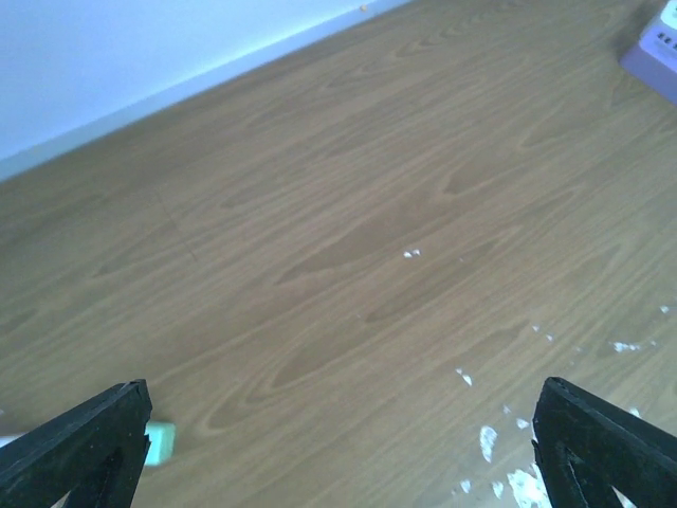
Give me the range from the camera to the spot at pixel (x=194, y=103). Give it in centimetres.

42.6cm from the camera.

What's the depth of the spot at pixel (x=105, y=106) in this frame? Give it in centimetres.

Looks like 39.9cm.

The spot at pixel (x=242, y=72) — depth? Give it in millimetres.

444mm.

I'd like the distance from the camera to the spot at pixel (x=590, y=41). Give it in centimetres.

I'd say 51.2cm.

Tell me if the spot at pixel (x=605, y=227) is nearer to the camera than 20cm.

No.

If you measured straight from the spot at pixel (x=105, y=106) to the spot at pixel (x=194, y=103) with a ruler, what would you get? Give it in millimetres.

83mm

